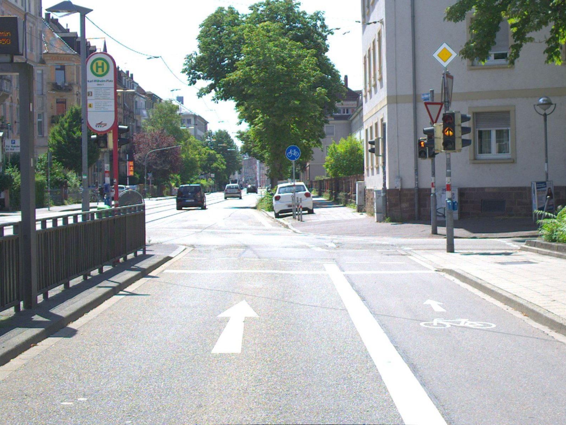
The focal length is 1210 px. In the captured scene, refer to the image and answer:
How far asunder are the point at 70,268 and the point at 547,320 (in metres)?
5.93

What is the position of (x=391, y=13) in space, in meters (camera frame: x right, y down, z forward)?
(3.67, -6.67, 40.82)

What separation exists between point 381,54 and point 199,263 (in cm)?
2615

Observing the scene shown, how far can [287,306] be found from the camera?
49.8ft

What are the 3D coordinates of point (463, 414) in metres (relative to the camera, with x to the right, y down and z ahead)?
(1.20, 1.33, 8.04)

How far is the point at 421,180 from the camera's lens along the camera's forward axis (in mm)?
39668

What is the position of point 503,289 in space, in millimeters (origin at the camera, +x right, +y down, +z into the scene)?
(2997, 1044, 16450)

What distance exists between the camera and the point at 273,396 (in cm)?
869

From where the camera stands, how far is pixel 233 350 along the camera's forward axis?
36.7 ft

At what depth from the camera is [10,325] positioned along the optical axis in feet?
41.1

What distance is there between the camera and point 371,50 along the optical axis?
168 feet

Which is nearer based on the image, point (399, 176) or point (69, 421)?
point (69, 421)

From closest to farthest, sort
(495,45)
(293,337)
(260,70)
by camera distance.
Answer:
(293,337), (495,45), (260,70)

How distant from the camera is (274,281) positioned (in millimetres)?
18925

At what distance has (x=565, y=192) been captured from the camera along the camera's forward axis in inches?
1489

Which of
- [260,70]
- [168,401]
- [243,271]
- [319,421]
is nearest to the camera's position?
[319,421]

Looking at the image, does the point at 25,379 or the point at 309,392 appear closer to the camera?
the point at 309,392

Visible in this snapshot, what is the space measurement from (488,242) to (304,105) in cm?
3860

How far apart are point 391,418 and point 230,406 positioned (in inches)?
46.7

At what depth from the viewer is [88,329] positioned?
12.9 metres

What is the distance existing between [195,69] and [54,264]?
210 feet

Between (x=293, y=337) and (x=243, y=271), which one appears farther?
(x=243, y=271)

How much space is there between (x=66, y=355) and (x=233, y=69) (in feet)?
227
